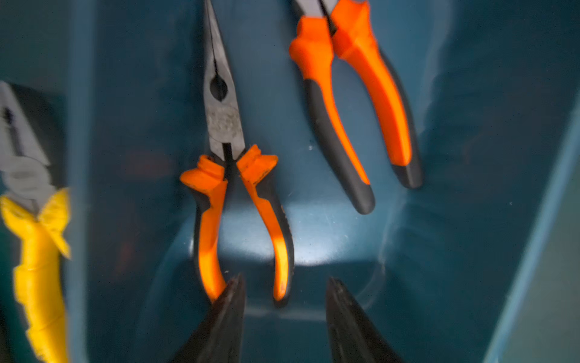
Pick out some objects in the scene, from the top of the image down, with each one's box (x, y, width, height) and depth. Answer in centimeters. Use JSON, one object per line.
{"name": "orange pliers", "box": [289, 0, 134, 214], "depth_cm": 10.5}
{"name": "orange pliers", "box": [180, 0, 114, 306], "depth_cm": 10.6}
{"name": "blue plastic bin", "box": [64, 0, 516, 363], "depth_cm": 10.7}

